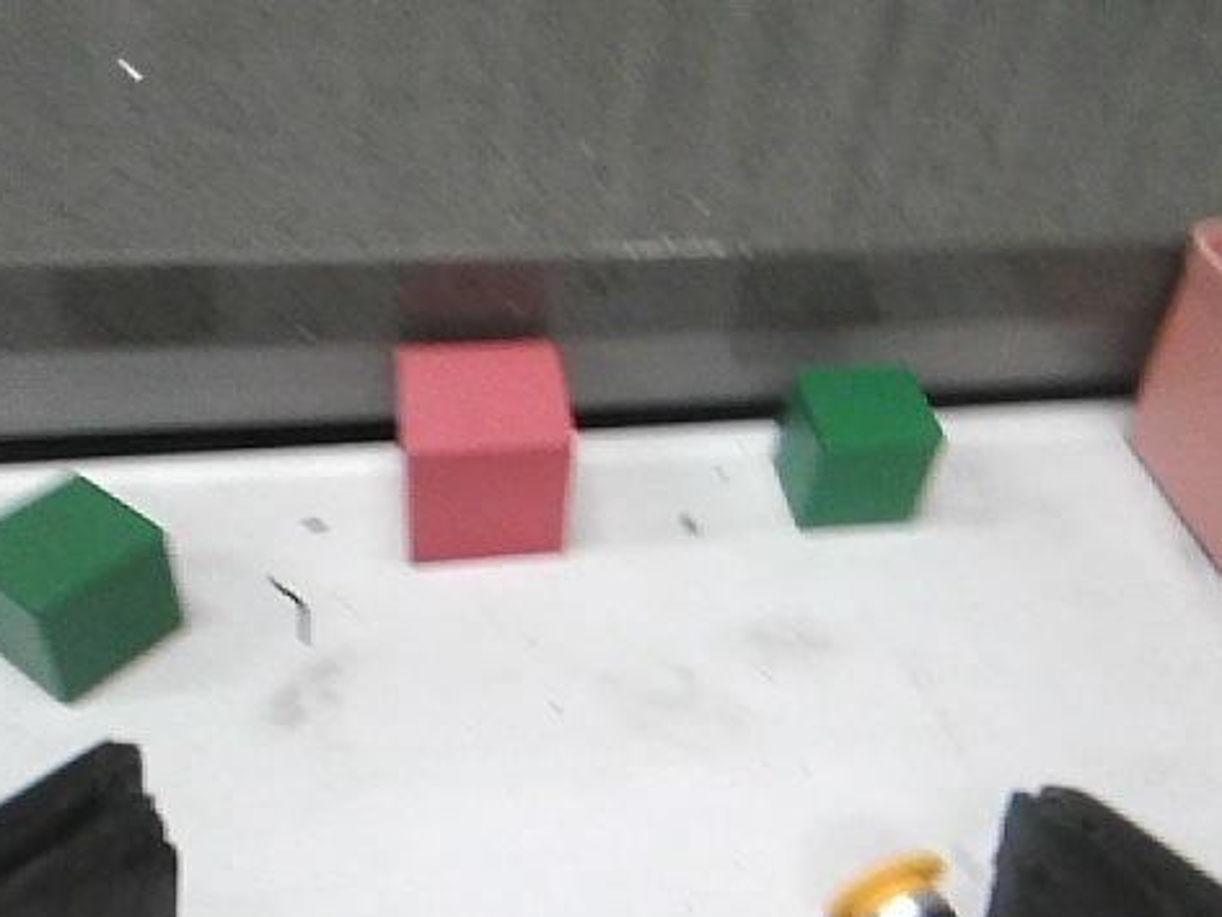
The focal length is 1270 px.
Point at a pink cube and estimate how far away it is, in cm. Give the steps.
Pixel: (488, 433)
Opposite edges: (480, 343), (495, 555)
Size in the image = √((495 - 480)² + (555 - 343)²) = 213 px
True size ≈ 7.9 cm
Depth = focal length × true size / size in the image = 1270 × 7.9 / 213 = 47.1 cm
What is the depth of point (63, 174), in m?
0.475
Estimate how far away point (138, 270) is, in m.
0.445
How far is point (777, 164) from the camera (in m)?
0.526
